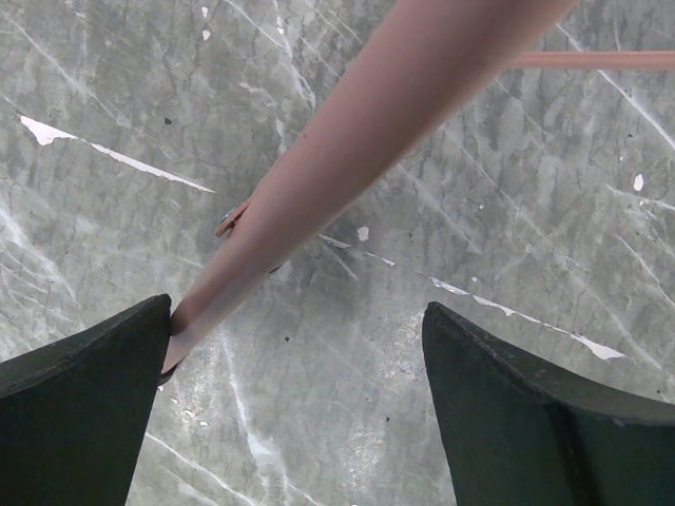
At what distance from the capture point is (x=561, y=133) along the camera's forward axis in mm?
233

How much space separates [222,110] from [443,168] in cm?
11.2

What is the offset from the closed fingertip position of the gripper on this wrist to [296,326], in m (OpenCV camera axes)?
(-0.007, 0.018, 0.080)

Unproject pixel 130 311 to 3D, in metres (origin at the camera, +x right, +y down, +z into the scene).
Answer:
(-0.057, 0.016, 0.123)

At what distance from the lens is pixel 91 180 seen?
0.214 m

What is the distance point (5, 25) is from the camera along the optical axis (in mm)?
206

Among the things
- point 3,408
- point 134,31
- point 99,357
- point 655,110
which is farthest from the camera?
point 655,110

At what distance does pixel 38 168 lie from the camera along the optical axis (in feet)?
0.694

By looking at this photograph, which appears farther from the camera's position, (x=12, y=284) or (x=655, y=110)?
(x=655, y=110)

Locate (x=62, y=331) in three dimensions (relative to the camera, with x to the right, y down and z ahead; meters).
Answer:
(-0.137, 0.039, 0.218)

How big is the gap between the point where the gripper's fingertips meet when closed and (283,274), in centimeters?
7.9

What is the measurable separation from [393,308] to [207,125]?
5.06 inches

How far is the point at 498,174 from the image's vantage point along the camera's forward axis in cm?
23.1

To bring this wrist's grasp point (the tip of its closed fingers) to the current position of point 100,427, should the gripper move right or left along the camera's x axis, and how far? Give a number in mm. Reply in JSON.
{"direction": "left", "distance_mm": 39}

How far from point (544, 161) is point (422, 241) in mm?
73

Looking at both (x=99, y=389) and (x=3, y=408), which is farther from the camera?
(x=99, y=389)

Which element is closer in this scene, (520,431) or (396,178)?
(520,431)

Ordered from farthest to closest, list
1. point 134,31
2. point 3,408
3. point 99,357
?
point 134,31 → point 99,357 → point 3,408

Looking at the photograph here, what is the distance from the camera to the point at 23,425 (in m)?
0.072

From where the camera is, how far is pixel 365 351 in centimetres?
23.2

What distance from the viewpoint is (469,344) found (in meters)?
0.107

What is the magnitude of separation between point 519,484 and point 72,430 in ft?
0.279

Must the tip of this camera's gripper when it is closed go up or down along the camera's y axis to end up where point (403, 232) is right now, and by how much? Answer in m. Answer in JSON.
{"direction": "up", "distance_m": 0.029}

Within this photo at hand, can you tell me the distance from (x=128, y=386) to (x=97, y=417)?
0.016 m

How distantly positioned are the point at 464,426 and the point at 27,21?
25.2 centimetres

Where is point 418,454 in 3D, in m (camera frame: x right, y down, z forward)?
(0.042, 0.105, 0.239)

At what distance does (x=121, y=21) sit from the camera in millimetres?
210
